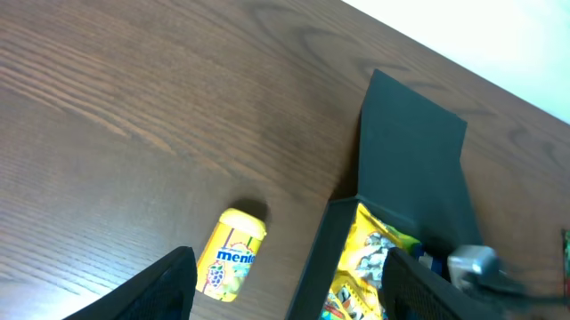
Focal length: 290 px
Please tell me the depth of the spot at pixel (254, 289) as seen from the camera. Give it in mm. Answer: about 361 mm
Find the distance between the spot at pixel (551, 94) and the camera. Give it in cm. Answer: about 56.4 cm
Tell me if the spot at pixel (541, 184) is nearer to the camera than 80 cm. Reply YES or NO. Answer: YES
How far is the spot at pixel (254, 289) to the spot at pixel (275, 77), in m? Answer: about 0.293 m
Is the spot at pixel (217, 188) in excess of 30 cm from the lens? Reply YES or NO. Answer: YES
